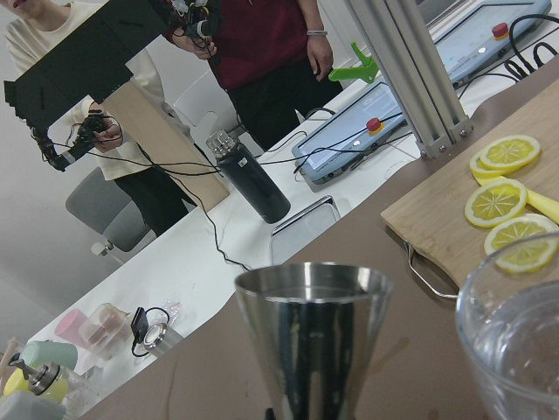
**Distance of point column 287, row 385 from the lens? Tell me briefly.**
19.3 cm, roughly.

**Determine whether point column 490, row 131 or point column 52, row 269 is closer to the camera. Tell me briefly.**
I'd say point column 490, row 131.

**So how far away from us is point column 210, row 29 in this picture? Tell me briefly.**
That's 106.4 cm.

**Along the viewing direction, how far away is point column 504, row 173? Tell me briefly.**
The camera is 42.2 cm from point column 504, row 173.

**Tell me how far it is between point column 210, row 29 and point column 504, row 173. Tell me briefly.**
About 88.1 cm.

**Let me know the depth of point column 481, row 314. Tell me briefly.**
The depth is 15.2 cm.

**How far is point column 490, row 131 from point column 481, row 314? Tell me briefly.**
Best guess: 40.9 cm.

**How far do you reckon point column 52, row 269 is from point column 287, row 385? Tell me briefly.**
Estimated: 263.1 cm.

